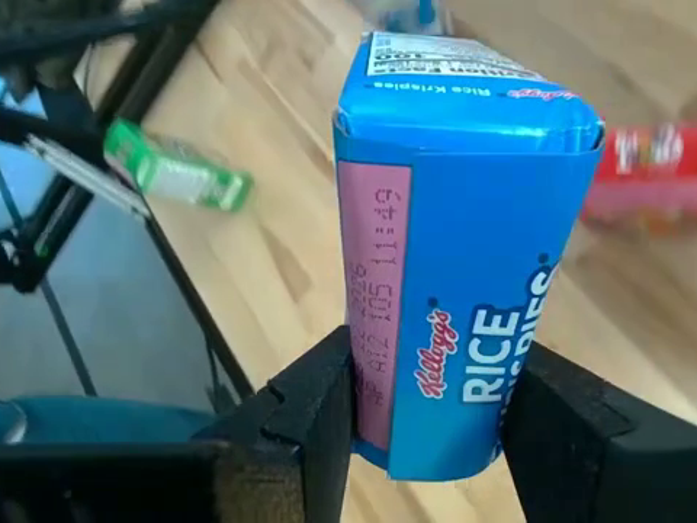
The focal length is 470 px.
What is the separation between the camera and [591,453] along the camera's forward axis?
5.8 centimetres

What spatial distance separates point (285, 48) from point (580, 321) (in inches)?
16.03

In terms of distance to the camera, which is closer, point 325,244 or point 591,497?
point 591,497

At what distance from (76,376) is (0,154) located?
145.9cm

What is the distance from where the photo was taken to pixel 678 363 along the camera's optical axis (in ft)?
1.005

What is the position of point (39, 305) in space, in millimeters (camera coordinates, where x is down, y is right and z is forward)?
(226, -1563, 2498)

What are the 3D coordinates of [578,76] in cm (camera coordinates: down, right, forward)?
(-14.4, 17.9, 35.1)

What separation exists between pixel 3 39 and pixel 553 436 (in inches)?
24.60

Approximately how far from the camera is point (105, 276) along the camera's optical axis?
86.68 inches

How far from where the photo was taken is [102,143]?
645 mm

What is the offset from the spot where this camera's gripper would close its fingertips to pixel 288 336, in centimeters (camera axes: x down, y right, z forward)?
(5.9, -8.0, 38.4)

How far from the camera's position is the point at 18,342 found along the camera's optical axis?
102.15 inches

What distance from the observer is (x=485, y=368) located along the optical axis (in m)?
0.080

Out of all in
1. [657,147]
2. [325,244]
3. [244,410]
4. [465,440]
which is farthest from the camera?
[325,244]

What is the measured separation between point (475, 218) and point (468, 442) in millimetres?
46

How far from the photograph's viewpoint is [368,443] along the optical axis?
0.094 meters

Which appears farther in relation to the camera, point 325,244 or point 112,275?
point 112,275

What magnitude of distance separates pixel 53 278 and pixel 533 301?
9.168 ft

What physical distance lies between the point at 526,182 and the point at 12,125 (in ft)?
2.164

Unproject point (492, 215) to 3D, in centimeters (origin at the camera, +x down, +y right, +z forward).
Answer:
(-0.7, 2.1, 6.8)

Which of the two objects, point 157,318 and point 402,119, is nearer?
point 402,119

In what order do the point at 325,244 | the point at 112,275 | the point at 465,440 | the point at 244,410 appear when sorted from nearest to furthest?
the point at 244,410
the point at 465,440
the point at 325,244
the point at 112,275

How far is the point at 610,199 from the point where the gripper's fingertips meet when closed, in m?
0.172

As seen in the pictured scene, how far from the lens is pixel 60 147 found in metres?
0.605

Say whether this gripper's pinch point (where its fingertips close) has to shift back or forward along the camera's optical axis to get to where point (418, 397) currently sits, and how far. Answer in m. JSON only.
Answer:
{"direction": "back", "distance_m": 0.024}

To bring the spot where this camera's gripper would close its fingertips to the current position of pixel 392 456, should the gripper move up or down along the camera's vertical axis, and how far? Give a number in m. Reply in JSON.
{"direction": "down", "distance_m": 0.020}

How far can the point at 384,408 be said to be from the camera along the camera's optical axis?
0.289 ft
